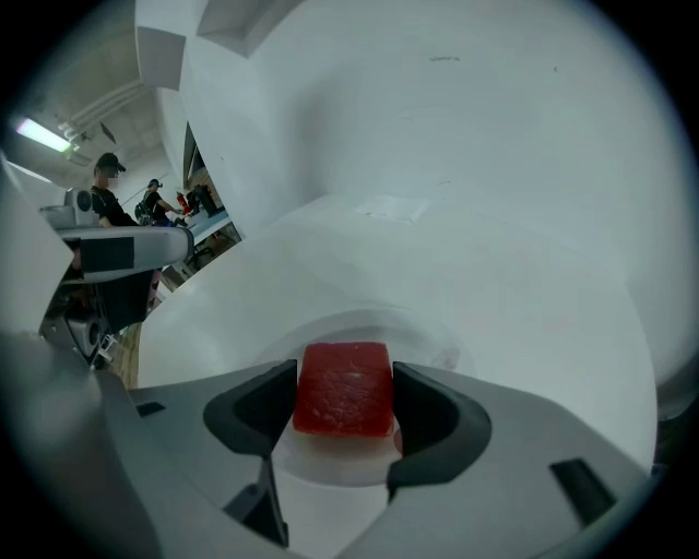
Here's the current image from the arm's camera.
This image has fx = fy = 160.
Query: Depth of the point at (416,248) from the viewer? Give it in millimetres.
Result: Roughly 226 millimetres.
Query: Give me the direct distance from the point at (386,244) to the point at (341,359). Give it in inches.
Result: Best guess: 7.7 inches.
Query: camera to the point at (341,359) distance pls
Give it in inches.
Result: I'd estimate 3.6 inches.
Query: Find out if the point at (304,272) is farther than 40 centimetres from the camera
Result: No
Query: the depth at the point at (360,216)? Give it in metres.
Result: The depth is 0.322 metres.
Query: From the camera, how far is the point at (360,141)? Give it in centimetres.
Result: Depth: 30.6 centimetres.
